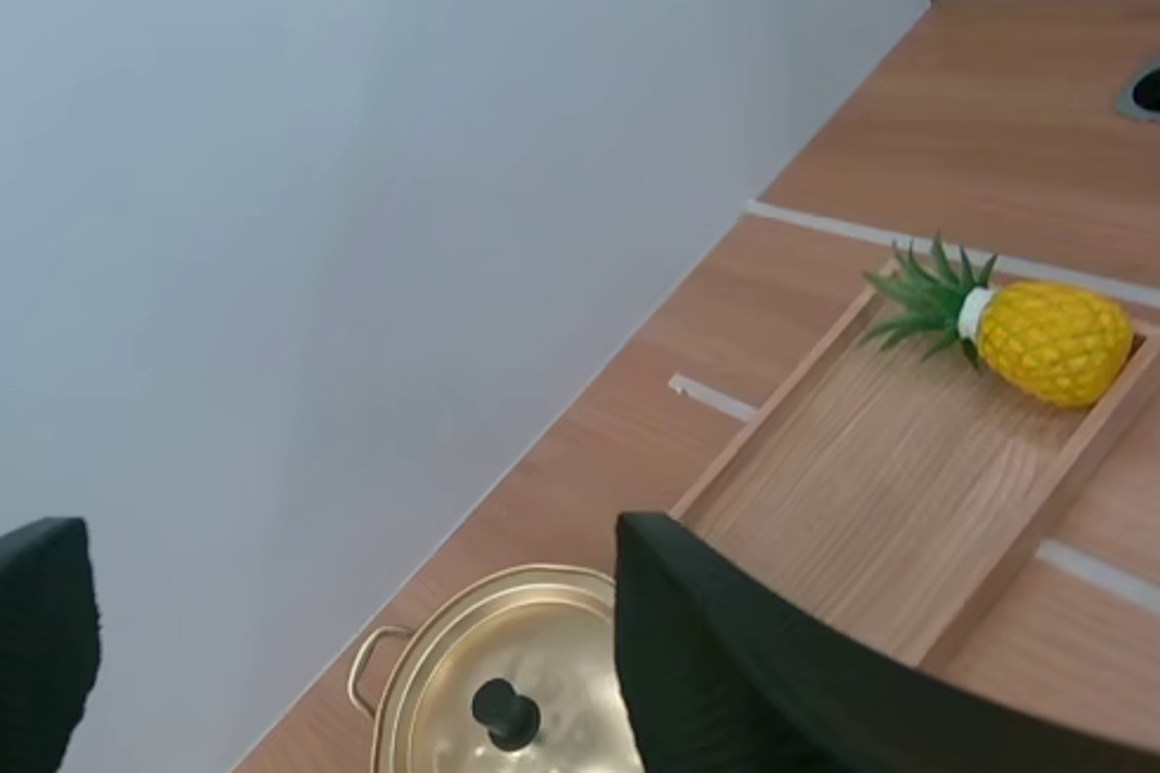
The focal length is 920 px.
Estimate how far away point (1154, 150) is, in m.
0.56
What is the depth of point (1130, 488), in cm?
44.2
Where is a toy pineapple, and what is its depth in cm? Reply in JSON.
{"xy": [1057, 341], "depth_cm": 44.7}
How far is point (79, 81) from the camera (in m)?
0.44
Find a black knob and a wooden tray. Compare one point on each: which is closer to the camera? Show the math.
Black knob: pixel (511, 719), depth ≈ 42.6 cm
Wooden tray: pixel (894, 483), depth ≈ 50.0 cm
Comparison: 42.6 < 50.0
Closer: black knob
